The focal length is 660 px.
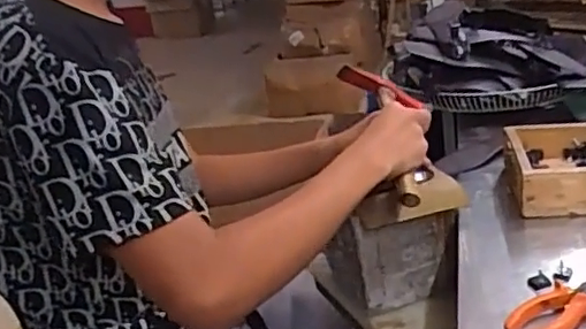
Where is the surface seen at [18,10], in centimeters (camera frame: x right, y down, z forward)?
(-25.5, -14.5, 65.4)

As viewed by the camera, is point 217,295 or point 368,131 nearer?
point 217,295

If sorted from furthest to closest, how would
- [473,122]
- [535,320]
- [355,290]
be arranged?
[473,122] > [355,290] > [535,320]

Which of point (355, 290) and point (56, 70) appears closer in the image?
point (56, 70)

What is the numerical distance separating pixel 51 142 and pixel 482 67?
77.1 centimetres

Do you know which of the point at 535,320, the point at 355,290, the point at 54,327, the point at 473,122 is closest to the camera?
the point at 535,320

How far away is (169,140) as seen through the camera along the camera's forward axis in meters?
0.84

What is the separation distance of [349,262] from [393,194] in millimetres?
122

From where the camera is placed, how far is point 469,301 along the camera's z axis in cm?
67.5

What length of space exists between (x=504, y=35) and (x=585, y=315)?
0.69 metres

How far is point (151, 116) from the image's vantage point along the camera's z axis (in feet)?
2.56

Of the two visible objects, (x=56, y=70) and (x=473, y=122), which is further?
(x=473, y=122)

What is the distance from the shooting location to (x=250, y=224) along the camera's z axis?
64.7cm

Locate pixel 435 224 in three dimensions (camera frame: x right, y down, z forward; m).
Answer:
(0.189, 0.080, 0.857)

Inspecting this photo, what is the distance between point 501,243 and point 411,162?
0.466 feet

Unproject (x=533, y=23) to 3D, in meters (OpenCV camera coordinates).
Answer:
(0.449, -0.263, 1.187)

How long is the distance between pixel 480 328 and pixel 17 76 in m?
0.48

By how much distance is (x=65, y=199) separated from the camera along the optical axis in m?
0.61

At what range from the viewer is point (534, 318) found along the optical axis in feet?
2.00

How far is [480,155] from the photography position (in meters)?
1.02

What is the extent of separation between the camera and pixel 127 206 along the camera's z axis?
0.62 metres

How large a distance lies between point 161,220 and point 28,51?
191mm

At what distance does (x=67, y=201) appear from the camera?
0.61 m
